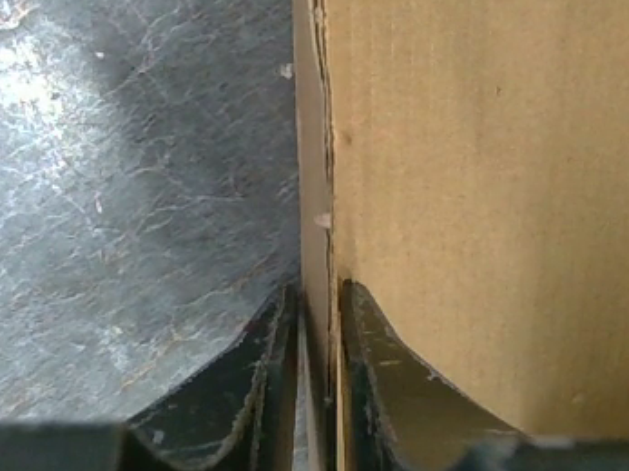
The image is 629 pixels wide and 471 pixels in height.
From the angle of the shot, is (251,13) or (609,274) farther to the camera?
(609,274)

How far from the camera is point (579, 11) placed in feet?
0.450

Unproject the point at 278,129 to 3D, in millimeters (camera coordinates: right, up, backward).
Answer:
(-7, 21, -138)

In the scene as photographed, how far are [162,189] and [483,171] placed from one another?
65 millimetres

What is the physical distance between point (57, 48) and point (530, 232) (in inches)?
4.04

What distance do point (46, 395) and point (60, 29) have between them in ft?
0.250

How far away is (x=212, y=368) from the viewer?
0.100 m

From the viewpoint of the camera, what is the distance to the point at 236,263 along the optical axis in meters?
0.148

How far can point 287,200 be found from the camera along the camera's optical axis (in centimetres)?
14.4

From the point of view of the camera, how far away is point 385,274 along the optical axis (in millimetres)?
153

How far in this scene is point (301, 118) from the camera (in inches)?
5.39

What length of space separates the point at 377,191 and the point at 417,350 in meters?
0.040

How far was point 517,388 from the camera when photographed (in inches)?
6.74

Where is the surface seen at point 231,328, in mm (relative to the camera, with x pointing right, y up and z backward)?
(-18, -20, -153)

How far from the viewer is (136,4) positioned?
0.125m

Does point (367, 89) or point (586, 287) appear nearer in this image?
point (367, 89)

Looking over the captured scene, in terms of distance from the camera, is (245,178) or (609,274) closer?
(245,178)

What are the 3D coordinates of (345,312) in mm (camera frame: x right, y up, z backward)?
(6, -14, -130)

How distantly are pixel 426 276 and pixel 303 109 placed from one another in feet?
0.153

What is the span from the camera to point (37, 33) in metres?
0.124
